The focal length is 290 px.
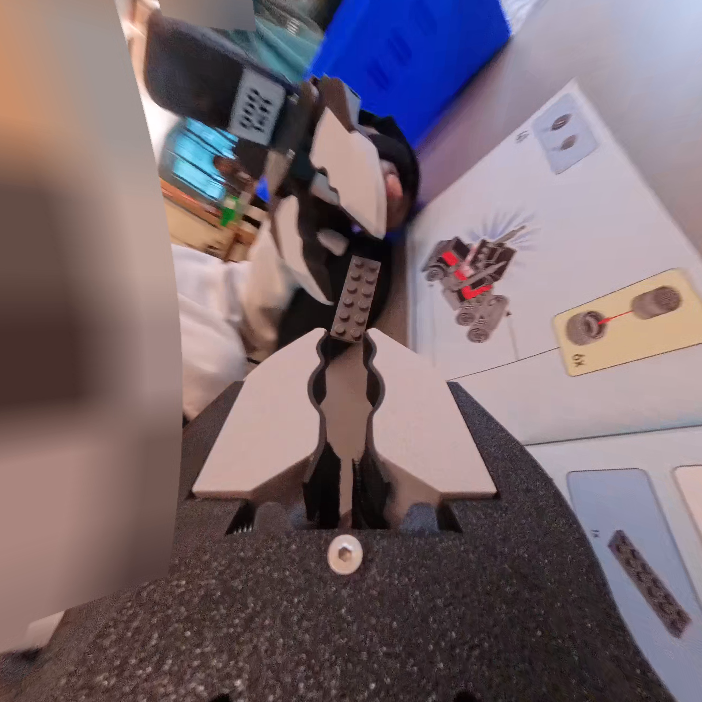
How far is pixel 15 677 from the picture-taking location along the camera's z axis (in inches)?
7.94

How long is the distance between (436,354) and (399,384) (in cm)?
8.8

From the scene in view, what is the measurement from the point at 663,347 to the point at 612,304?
2.4 centimetres

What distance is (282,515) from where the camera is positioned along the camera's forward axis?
0.059 meters

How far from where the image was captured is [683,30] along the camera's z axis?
133 millimetres

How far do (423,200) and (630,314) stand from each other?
19.0 cm

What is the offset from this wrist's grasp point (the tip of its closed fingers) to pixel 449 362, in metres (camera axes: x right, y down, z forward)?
(0.057, 0.015, 0.020)

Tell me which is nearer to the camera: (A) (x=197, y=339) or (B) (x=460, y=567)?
(B) (x=460, y=567)

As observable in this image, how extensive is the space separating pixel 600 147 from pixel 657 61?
4.3cm

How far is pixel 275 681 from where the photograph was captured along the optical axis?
0.038 metres

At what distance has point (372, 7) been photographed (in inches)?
8.72

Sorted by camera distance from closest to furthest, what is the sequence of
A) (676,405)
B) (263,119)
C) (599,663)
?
1. (599,663)
2. (676,405)
3. (263,119)

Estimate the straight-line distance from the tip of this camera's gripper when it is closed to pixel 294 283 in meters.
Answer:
0.218

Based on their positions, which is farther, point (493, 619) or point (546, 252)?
point (546, 252)

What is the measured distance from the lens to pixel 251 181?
3148 mm

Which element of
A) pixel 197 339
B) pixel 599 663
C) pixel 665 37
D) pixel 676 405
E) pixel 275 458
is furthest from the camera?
pixel 197 339

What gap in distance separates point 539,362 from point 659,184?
83 mm

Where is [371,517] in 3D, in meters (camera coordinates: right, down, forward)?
(0.012, 0.093, 0.164)

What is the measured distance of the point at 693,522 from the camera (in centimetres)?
8.0

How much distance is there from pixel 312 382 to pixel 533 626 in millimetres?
71

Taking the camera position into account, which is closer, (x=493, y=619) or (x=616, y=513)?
(x=493, y=619)

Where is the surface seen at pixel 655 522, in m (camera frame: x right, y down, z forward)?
(0.088, 0.049, 0.085)

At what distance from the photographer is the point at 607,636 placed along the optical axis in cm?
4.5

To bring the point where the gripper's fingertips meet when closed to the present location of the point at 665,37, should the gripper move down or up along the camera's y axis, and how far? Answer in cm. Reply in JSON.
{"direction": "up", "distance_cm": 13.9}

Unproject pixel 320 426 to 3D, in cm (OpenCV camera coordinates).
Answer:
(-0.8, 2.0, 7.9)

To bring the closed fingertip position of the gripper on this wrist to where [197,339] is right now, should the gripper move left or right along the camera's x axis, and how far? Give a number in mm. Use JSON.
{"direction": "left", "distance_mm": 167}

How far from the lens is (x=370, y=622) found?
0.140 ft
